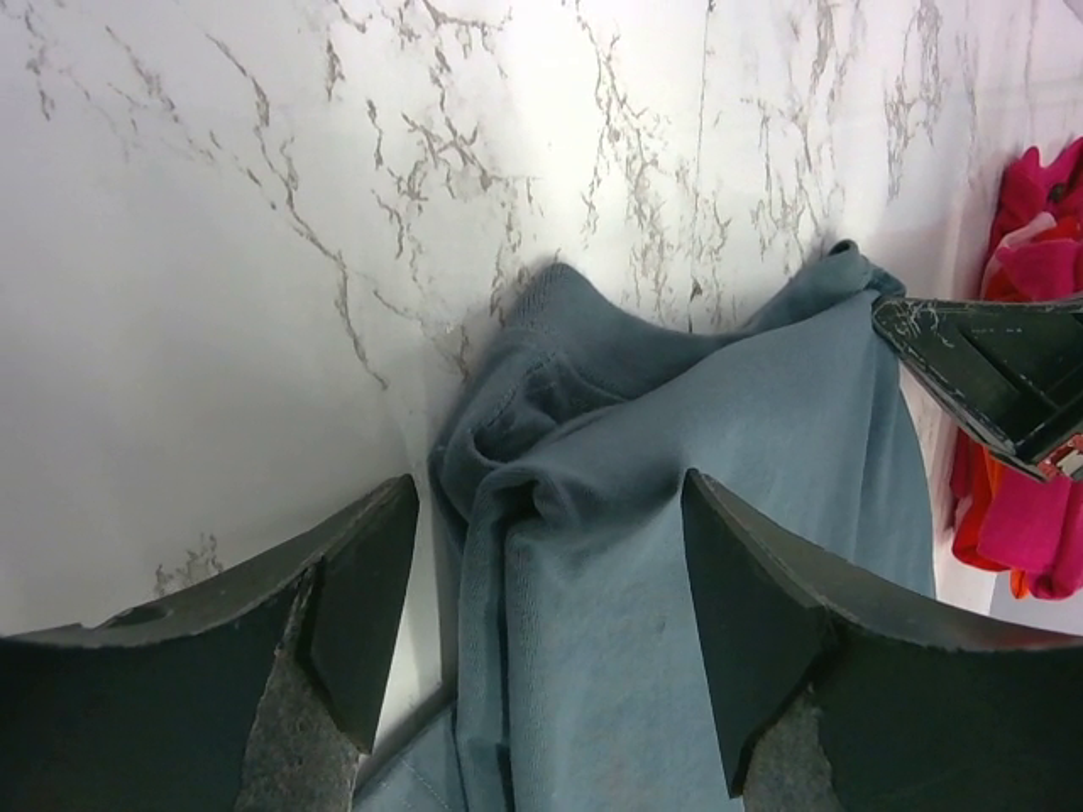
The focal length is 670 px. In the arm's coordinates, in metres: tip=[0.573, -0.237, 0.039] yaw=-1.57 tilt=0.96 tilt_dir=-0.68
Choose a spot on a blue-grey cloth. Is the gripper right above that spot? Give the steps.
Blue-grey cloth: at (569, 444)
Spot straight below the gripper: (543, 491)
Error right in the image ≈ 0.012 m
Error up in the image ≈ 0.008 m
Image right, in the arm's axes = (cos(yaw), sin(yaw)) = (cos(-1.57), sin(-1.57)) = (0.001, -1.000)
Image up, in the arm's axes = (-sin(yaw), cos(yaw)) = (1.000, 0.001)
Move = error right × image right + error up × image up = 0.012 × (0.001, -1.000) + 0.008 × (1.000, 0.001) = (0.008, -0.012) m
Goal = tip + move = (0.573, -0.237) + (0.008, -0.012) = (0.581, -0.249) m
Distance to move = √(0.008² + (-0.012)²) = 0.014 m
Lined up (within 0.02 m)? 0.014 < 0.02, so yes
